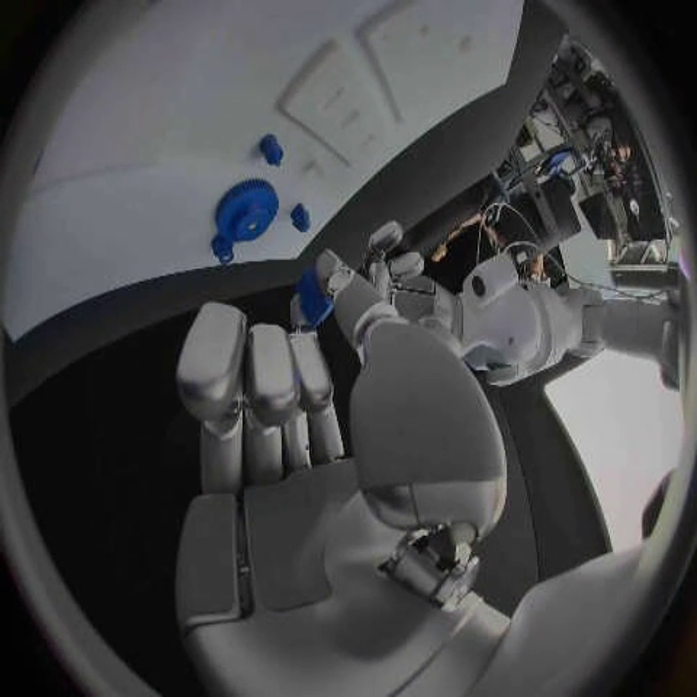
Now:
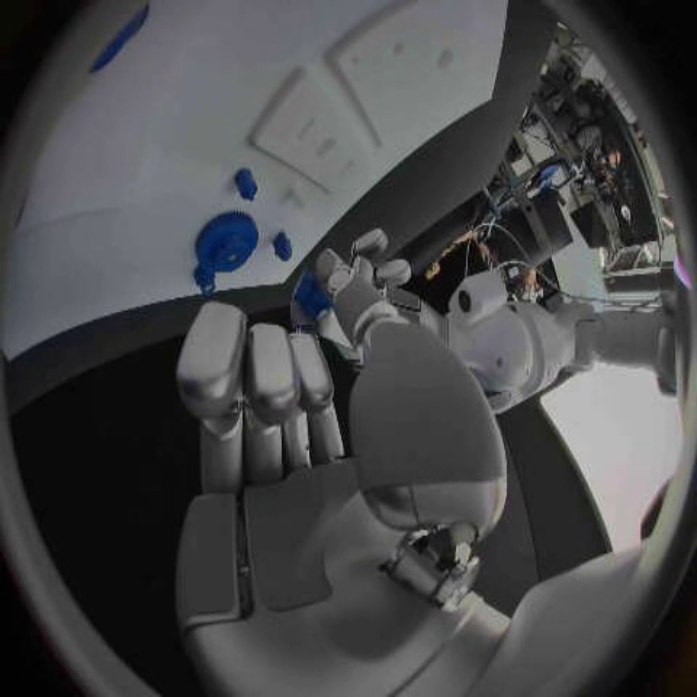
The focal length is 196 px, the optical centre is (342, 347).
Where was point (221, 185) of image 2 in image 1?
[245, 151]
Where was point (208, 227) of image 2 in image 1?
[230, 194]
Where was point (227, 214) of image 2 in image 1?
[250, 181]
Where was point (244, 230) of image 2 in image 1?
[266, 198]
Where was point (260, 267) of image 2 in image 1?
[278, 238]
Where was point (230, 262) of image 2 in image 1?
[250, 231]
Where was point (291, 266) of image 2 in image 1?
[308, 237]
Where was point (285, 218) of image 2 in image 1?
[305, 188]
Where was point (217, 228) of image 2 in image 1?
[239, 196]
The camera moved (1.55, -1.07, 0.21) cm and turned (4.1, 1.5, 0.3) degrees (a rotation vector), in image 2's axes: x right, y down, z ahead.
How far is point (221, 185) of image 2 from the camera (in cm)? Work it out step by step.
Same point in image 1: (245, 151)
Lens distortion: too large to triangulate
Depth: about 10.7 cm
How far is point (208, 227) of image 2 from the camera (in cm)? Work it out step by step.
Same point in image 1: (230, 194)
Lens distortion: too large to triangulate
Depth: about 12.6 cm
